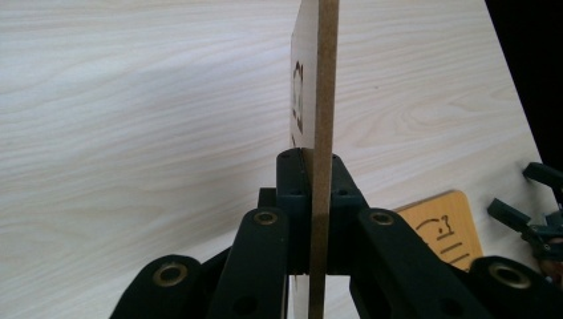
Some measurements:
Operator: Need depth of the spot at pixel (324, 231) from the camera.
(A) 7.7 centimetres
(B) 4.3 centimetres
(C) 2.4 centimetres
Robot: (A)
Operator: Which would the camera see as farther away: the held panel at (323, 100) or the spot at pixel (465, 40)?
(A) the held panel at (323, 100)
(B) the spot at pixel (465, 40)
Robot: (B)
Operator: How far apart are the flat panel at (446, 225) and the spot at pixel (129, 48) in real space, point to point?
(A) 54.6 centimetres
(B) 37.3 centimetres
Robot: (B)
